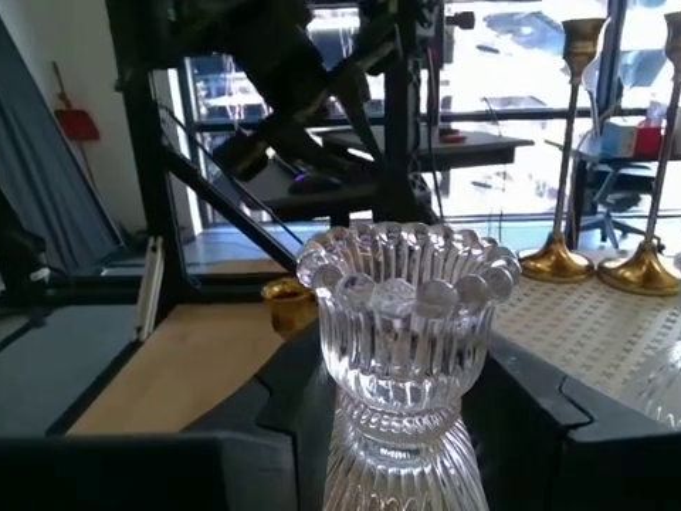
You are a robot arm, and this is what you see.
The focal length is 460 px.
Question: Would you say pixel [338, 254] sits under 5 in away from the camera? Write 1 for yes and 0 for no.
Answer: 1

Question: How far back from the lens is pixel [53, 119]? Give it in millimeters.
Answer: around 2861 mm

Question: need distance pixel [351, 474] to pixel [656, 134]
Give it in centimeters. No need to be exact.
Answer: around 250 cm

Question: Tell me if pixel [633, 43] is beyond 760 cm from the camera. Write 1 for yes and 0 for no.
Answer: 0

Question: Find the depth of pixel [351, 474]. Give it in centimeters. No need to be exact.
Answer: around 9 cm

